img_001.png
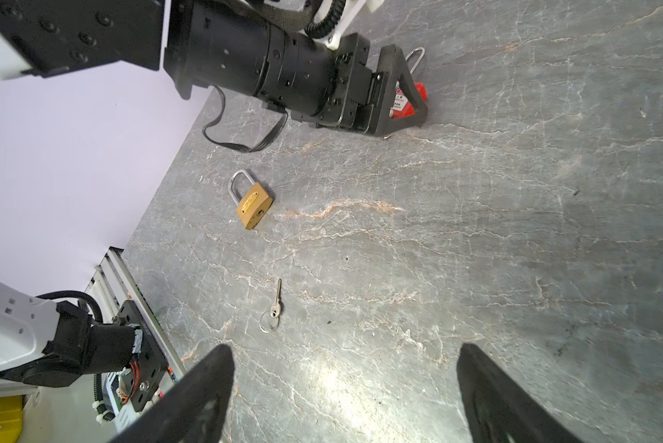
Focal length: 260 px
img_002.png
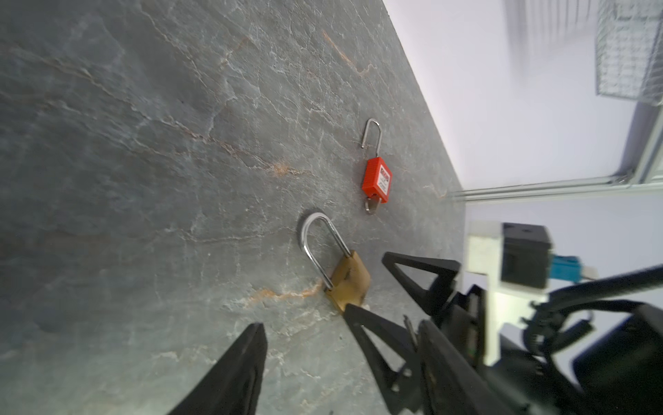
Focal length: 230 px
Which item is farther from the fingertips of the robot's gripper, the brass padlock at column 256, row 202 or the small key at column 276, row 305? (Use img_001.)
The brass padlock.
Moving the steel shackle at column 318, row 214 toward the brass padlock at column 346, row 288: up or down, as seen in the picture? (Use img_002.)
Down.
